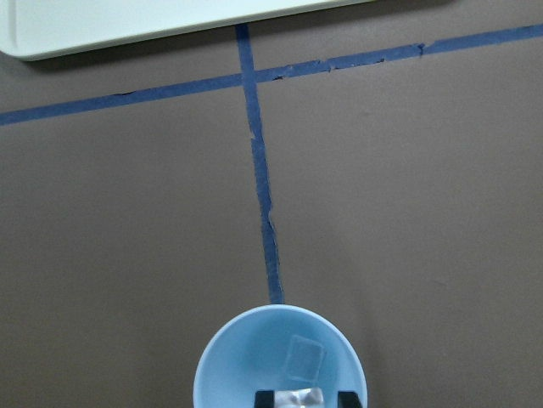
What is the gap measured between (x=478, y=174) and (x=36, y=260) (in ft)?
1.030

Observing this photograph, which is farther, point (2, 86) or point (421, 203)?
point (2, 86)

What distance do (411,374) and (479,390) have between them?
0.140ft

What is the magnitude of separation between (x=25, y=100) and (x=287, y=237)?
0.228 m

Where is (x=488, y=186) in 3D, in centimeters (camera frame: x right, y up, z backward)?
(14.5, 1.1, -26.4)

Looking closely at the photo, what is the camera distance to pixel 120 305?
0.887ft

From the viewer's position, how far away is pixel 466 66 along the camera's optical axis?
27.9cm

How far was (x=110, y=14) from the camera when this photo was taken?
0.304 m

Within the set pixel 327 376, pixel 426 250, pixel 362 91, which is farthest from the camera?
pixel 362 91

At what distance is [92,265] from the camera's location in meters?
0.276

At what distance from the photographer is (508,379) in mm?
244

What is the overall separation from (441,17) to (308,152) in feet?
0.461

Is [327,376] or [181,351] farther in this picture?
[181,351]

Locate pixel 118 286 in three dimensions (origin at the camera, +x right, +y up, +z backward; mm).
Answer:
(-107, -58, -273)

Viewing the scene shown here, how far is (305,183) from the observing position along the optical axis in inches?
10.78

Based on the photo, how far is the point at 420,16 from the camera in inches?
11.32

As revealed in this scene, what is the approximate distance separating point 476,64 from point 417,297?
0.556ft

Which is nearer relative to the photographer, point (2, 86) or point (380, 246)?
point (380, 246)

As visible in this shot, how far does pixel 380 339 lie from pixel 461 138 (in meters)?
0.146

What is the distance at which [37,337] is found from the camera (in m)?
0.271

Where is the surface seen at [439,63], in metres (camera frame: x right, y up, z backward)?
(0.120, 0.100, -0.280)

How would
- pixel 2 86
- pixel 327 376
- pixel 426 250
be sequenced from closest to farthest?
pixel 327 376 → pixel 426 250 → pixel 2 86

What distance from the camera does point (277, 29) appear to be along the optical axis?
295mm
